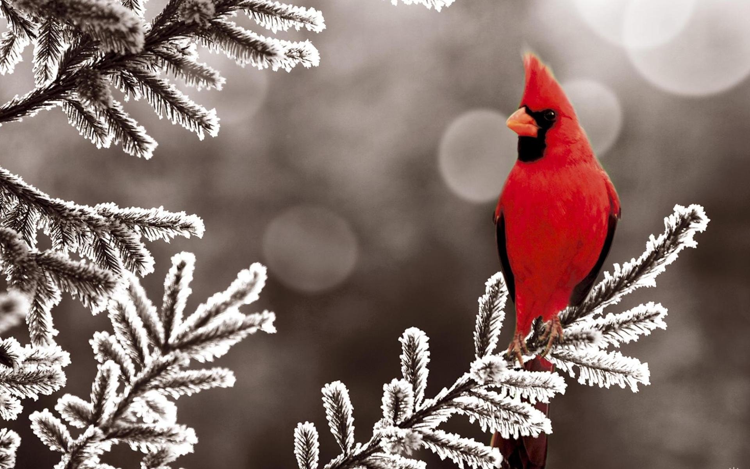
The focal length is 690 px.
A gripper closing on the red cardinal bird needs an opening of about 59 mm.
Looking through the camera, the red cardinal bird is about 324 mm away.
